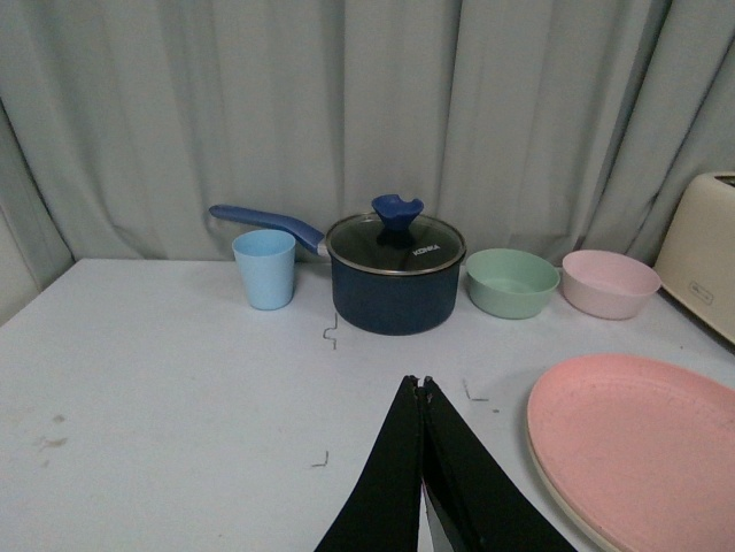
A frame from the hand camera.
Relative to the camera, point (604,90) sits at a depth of 21.0 in.
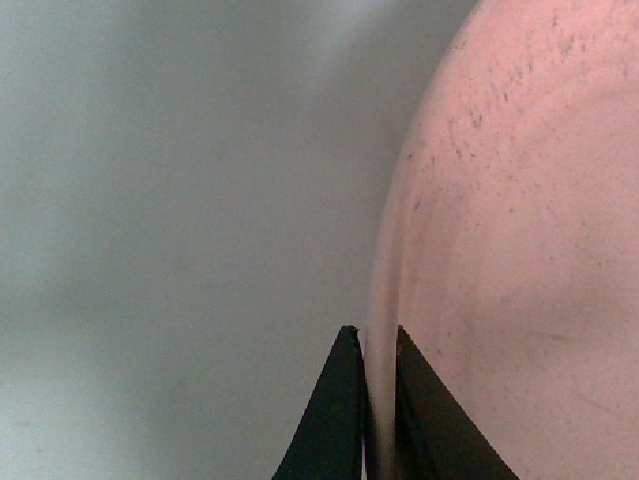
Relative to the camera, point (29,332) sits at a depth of 4.4 in.
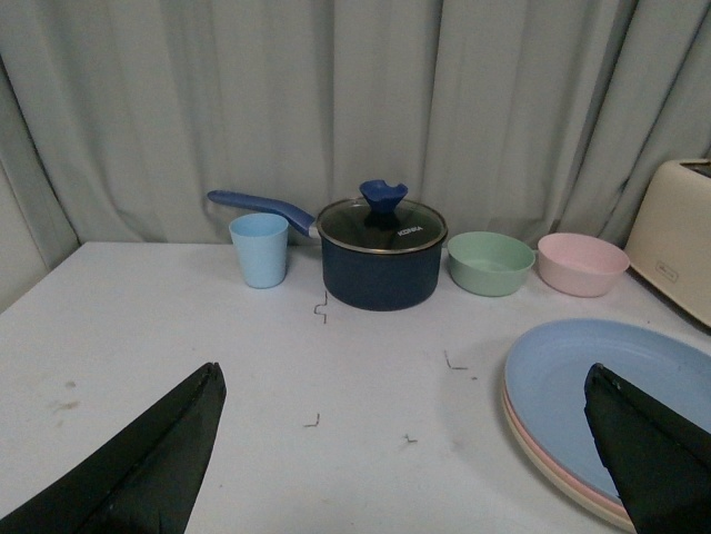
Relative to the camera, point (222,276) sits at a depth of 25.0 in.
